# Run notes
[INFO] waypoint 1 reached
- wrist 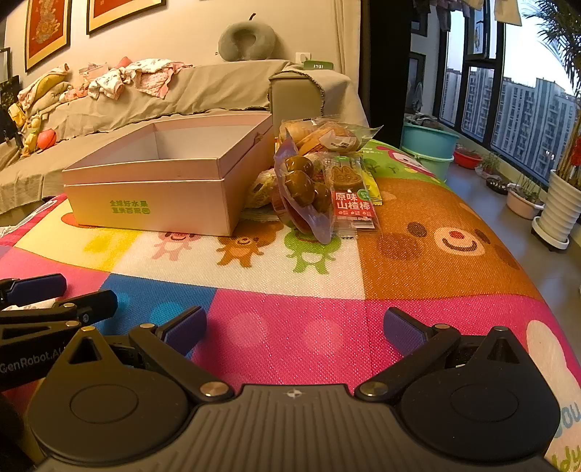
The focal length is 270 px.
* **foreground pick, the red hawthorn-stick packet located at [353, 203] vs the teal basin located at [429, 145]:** the red hawthorn-stick packet
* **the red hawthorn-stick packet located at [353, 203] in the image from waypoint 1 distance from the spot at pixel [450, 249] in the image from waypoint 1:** 9.6 centimetres
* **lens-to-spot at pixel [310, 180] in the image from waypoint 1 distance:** 20.2 centimetres
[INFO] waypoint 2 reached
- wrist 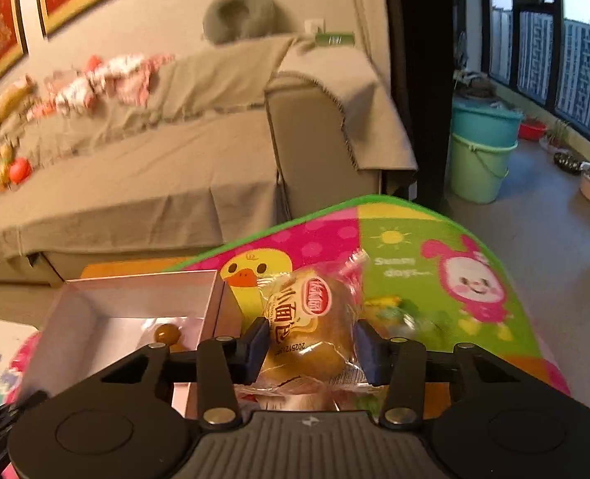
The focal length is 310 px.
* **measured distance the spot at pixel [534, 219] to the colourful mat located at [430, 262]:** 130.7 centimetres
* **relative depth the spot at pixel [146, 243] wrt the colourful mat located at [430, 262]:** 55.1 centimetres
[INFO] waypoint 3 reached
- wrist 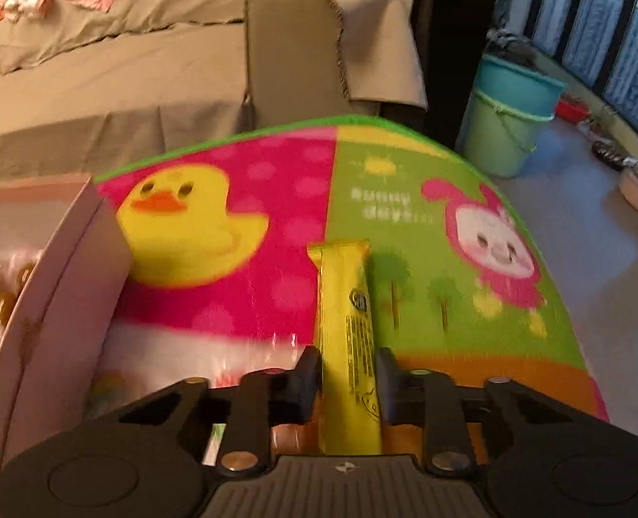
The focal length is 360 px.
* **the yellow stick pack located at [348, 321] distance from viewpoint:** 16.1 centimetres
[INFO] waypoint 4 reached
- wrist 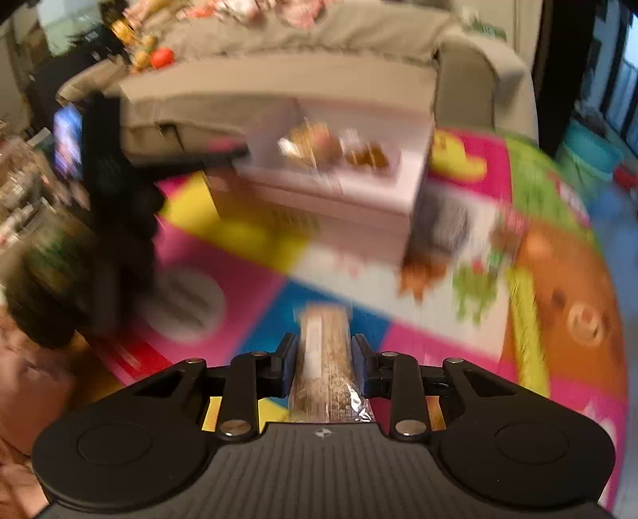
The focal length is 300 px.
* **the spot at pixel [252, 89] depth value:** 86.6 centimetres
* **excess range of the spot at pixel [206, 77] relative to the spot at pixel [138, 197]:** 84.2 centimetres
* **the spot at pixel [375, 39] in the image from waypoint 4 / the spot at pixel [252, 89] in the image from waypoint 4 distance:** 67.0 centimetres
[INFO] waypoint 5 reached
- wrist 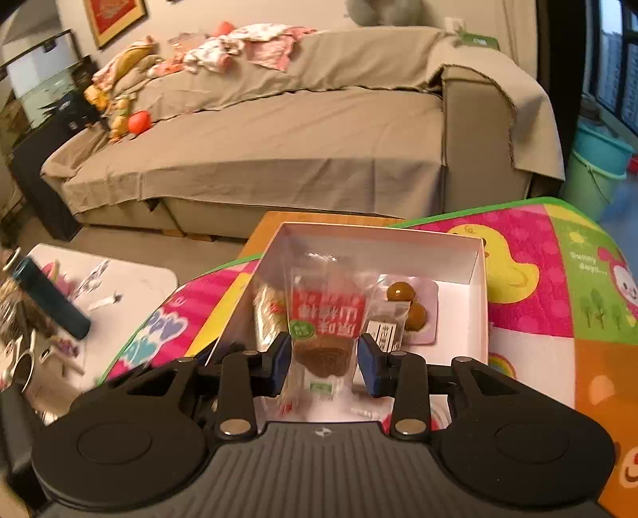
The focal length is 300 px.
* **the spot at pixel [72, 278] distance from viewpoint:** 63.7 centimetres
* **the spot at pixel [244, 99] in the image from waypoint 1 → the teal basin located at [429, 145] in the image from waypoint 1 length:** 98.1 centimetres
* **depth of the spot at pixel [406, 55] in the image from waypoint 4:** 103.4 centimetres
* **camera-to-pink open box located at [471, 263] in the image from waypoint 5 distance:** 26.2 centimetres
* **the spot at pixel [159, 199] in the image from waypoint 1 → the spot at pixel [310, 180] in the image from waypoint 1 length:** 12.5 centimetres
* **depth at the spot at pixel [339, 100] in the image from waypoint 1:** 70.6 centimetres
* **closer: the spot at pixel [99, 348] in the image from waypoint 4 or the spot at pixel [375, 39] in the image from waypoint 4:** the spot at pixel [99, 348] in the image from waypoint 4
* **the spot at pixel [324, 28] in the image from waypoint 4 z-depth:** 107.8 centimetres
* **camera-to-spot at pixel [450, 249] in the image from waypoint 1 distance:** 20.7 centimetres
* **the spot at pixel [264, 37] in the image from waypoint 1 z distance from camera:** 116.2 centimetres
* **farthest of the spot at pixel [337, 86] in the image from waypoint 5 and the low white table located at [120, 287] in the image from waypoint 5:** the spot at pixel [337, 86] in the image from waypoint 5
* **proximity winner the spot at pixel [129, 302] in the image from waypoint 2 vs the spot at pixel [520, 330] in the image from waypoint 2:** the spot at pixel [520, 330] in the image from waypoint 2
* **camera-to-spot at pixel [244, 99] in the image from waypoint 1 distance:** 123.3 centimetres
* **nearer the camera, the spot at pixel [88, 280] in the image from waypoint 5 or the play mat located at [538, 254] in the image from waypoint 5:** the play mat located at [538, 254] in the image from waypoint 5
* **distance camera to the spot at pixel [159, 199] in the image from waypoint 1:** 20.3 centimetres
